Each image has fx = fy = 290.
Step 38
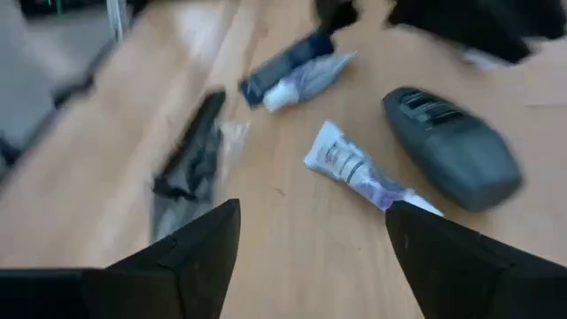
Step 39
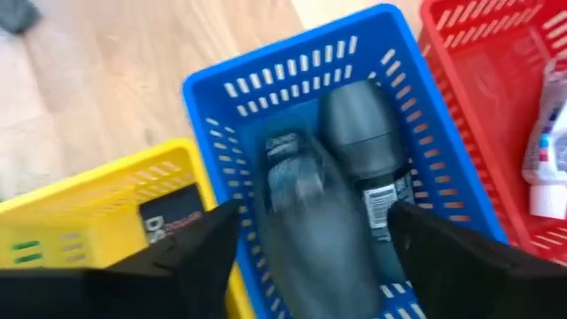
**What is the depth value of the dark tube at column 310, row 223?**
approximately 14.0 centimeters

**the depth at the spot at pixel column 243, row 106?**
approximately 17.0 centimeters

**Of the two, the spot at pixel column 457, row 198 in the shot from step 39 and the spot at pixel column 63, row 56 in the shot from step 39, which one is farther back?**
the spot at pixel column 63, row 56 in the shot from step 39

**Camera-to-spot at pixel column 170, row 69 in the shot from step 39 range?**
approximately 20.4 centimeters

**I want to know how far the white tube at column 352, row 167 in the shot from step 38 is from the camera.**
approximately 18.2 centimeters

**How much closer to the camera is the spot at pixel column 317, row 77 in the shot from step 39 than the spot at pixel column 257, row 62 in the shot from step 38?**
14.6 centimeters

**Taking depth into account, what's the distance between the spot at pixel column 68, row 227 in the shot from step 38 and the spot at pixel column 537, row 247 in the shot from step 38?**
approximately 32.0 centimeters

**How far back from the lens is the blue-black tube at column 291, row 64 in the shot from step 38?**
approximately 26.5 centimeters

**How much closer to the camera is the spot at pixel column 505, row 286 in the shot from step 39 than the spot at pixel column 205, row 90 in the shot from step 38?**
24.8 centimeters

